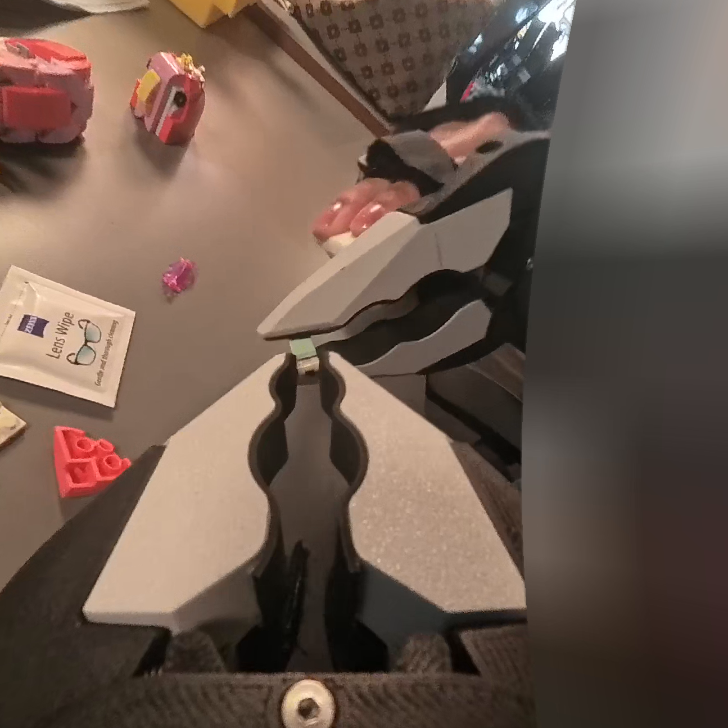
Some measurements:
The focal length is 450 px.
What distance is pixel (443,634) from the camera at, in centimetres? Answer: Approximately 6.1 cm.
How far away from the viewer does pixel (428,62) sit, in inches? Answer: Approximately 24.6 in.
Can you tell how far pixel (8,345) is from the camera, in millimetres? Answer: Approximately 154 mm.
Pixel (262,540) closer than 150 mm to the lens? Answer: Yes.
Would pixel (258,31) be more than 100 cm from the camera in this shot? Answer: No.
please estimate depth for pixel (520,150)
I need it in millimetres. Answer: Approximately 167 mm.
